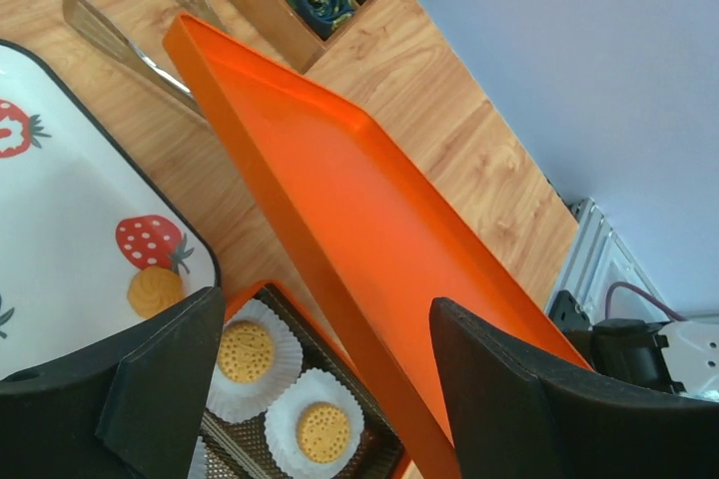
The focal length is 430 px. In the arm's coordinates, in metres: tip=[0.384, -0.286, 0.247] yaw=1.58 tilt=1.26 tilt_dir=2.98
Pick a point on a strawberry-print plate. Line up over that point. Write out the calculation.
Strawberry-print plate: pixel (47, 248)
Going straight down, the gripper lands at: (315, 299)
Error right in the image ≈ -0.106 m
Error up in the image ≈ 0.063 m
Image right, in the arm's axes = (cos(yaw), sin(yaw)) = (cos(1.58), sin(1.58)) = (-0.009, 1.000)
Image up, in the arm's axes = (-sin(yaw), cos(yaw)) = (-1.000, -0.009)
Move = error right × image right + error up × image up = -0.106 × (-0.009, 1.000) + 0.063 × (-1.000, -0.009) = (-0.062, -0.107) m
Target = tip + move = (0.384, -0.286) + (-0.062, -0.107) = (0.322, -0.393) m
Distance to move = √((-0.062)² + (-0.107)²) = 0.124 m
Lined up already (within 0.02 m)? 0.124 ≥ 0.02, so no
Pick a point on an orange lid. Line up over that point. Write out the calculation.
Orange lid: pixel (385, 249)
Going straight down, the gripper lands at: (315, 299)
Error right in the image ≈ 0.066 m
Error up in the image ≈ 0.044 m
Image right, in the arm's axes = (cos(yaw), sin(yaw)) = (cos(1.58), sin(1.58)) = (-0.009, 1.000)
Image up, in the arm's axes = (-sin(yaw), cos(yaw)) = (-1.000, -0.009)
Move = error right × image right + error up × image up = 0.066 × (-0.009, 1.000) + 0.044 × (-1.000, -0.009) = (-0.045, 0.066) m
Target = tip + move = (0.384, -0.286) + (-0.045, 0.066) = (0.339, -0.220) m
Distance to move = √((-0.045)² + 0.066²) = 0.080 m
Lined up already (within 0.02 m)? 0.080 ≥ 0.02, so no
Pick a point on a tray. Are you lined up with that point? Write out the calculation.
Tray: pixel (238, 453)
Going straight down, the gripper lands at: (315, 299)
Error right in the image ≈ 0.038 m (as if seen from straight overhead; perspective puts the point's pixel left of the landing spot)
Error up in the image ≈ -0.071 m
Image right, in the arm's axes = (cos(yaw), sin(yaw)) = (cos(1.58), sin(1.58)) = (-0.009, 1.000)
Image up, in the arm's axes = (-sin(yaw), cos(yaw)) = (-1.000, -0.009)
Move = error right × image right + error up × image up = 0.038 × (-0.009, 1.000) + (-0.071) × (-1.000, -0.009) = (0.071, 0.039) m
Target = tip + move = (0.384, -0.286) + (0.071, 0.039) = (0.455, -0.247) m
Distance to move = √(0.071² + 0.039²) = 0.081 m
Lined up (within 0.02 m)? 0.081 ≥ 0.02, so no
